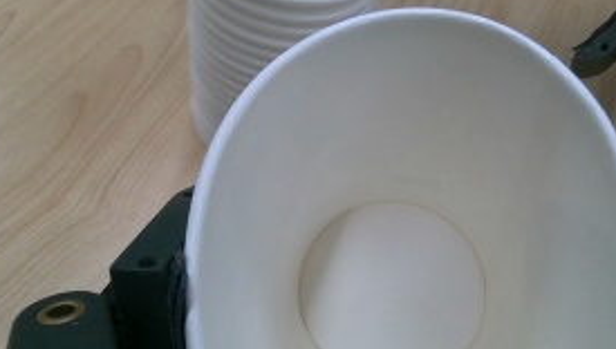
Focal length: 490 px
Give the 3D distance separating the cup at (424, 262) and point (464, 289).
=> 12 mm
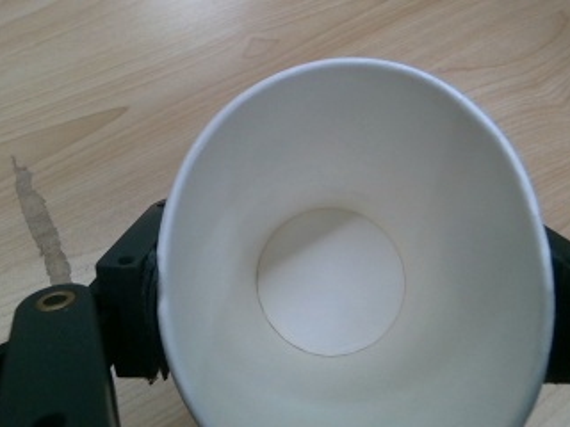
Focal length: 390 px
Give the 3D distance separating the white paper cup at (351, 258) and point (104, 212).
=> 104 mm
